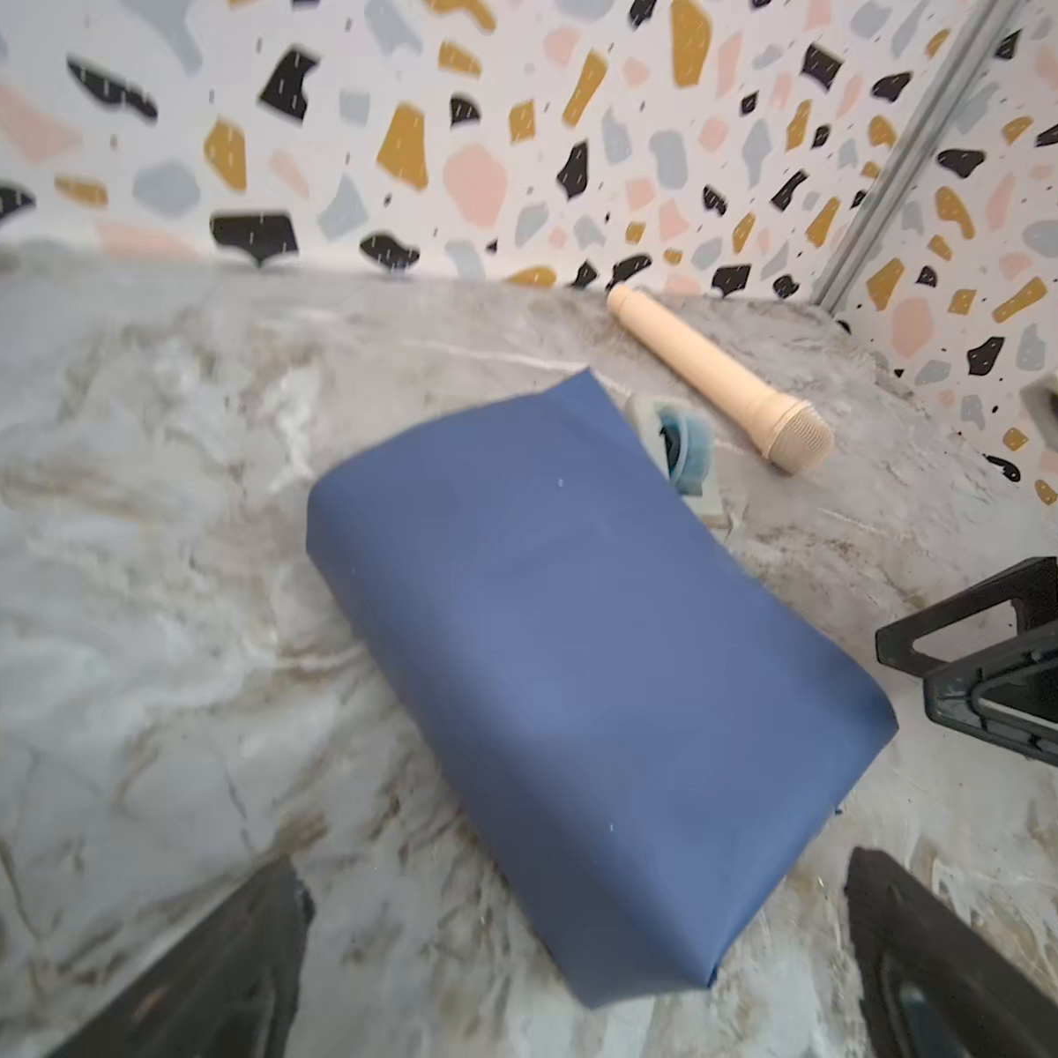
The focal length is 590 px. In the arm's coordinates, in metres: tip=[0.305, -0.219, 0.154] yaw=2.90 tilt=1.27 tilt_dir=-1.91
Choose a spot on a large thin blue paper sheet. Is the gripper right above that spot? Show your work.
Large thin blue paper sheet: pixel (651, 729)
Spot straight below the gripper: (443, 1054)
Error right in the image ~ 0.046 m
Error up in the image ~ 0.070 m
Image right, in the arm's axes = (cos(yaw), sin(yaw)) = (cos(2.90), sin(2.90)) = (-0.971, 0.239)
Image up, in the arm's axes = (-sin(yaw), cos(yaw)) = (-0.239, -0.971)
Move = error right * image right + error up * image up = 0.046 * (-0.971, 0.239) + 0.070 * (-0.239, -0.971) = (-0.061, -0.057) m
New position = tip + move = (0.305, -0.219) + (-0.061, -0.057) = (0.244, -0.276) m
Distance to move = sqrt((-0.061)**2 + (-0.057)**2) = 0.083 m
Lined up (within 0.02 m)? 0.083 >= 0.02, so no
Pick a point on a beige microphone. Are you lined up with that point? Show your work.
Beige microphone: pixel (775, 416)
Spot straight below the gripper: (443, 1054)
Error right in the image ~ 0.188 m
Error up in the image ~ 0.354 m
Image right, in the arm's axes = (cos(yaw), sin(yaw)) = (cos(2.90), sin(2.90)) = (-0.971, 0.239)
Image up, in the arm's axes = (-sin(yaw), cos(yaw)) = (-0.239, -0.971)
Move = error right * image right + error up * image up = 0.188 * (-0.971, 0.239) + 0.354 * (-0.239, -0.971) = (-0.267, -0.299) m
New position = tip + move = (0.305, -0.219) + (-0.267, -0.299) = (0.038, -0.518) m
Distance to move = sqrt((-0.267)**2 + (-0.299)**2) = 0.401 m
Lined up (within 0.02 m)? 0.401 >= 0.02, so no
